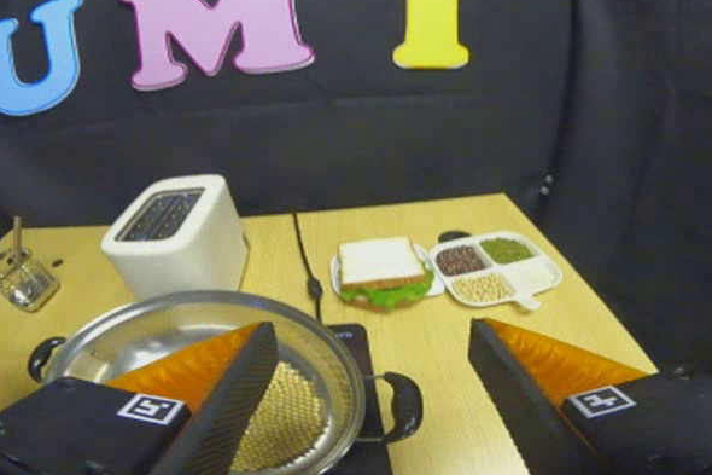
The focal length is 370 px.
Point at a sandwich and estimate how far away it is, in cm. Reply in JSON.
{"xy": [384, 274], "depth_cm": 39.9}
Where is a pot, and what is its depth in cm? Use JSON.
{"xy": [149, 329], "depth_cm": 29.5}
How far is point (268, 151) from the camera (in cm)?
63.6
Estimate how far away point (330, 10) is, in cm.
50.9
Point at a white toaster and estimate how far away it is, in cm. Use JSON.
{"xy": [175, 244], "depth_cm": 32.8}
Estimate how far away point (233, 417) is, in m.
0.087
